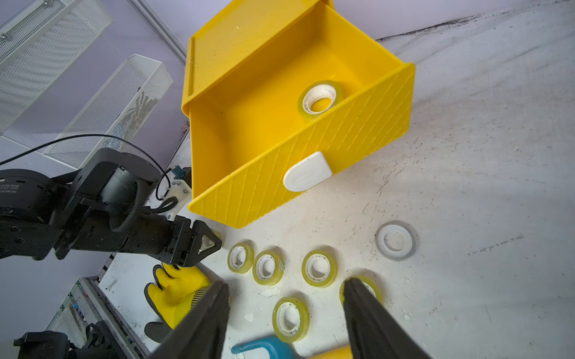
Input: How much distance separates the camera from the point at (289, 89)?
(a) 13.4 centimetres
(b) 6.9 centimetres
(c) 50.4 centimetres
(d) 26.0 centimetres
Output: d
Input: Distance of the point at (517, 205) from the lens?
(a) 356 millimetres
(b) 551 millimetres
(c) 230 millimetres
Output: c
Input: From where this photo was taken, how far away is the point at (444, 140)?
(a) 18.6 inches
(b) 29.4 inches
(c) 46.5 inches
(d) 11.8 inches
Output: d
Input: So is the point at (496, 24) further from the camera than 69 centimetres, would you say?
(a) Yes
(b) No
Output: b
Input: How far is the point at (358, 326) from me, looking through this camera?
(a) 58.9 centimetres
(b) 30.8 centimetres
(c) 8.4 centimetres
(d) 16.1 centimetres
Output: c
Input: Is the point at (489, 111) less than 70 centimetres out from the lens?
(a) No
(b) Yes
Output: b
